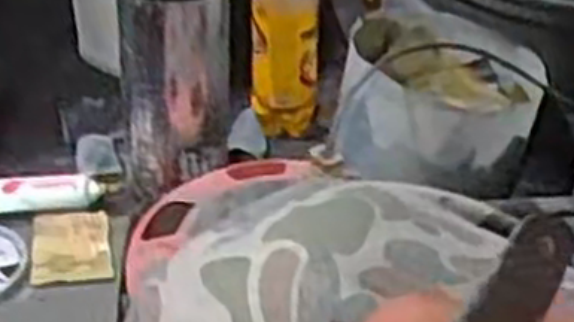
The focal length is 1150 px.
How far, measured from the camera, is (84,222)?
88.5 centimetres

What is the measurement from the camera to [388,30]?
2.885ft

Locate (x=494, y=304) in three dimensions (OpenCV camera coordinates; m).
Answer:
(0.035, 0.024, 0.193)

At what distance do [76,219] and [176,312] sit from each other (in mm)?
610

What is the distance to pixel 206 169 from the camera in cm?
86.2

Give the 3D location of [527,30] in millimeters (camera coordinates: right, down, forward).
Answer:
(184, -100, 869)

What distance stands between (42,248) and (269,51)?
0.770 ft

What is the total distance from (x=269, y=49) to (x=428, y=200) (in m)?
0.62

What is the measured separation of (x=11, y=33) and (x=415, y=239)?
88.2cm

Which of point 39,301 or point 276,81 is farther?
point 276,81

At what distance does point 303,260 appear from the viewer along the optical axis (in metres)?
0.29

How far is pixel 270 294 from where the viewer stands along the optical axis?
0.935 feet

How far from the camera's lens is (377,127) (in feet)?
2.67

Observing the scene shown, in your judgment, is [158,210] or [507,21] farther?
[507,21]

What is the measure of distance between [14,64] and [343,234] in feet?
2.82

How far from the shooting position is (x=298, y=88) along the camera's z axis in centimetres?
96.2

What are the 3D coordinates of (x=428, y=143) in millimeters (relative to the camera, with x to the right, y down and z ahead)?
(101, -12, 816)

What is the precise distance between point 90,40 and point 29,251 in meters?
0.27

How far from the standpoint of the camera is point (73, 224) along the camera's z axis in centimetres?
88.5

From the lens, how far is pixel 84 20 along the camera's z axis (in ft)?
3.49

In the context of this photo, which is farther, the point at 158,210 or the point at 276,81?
the point at 276,81
